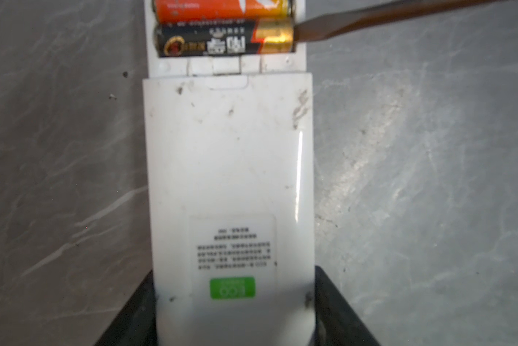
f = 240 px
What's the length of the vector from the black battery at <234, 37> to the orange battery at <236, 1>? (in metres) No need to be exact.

0.01 m

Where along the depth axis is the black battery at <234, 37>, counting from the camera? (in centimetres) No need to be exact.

8 cm

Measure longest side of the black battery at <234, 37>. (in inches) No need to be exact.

2 in

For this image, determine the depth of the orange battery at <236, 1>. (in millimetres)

79 mm

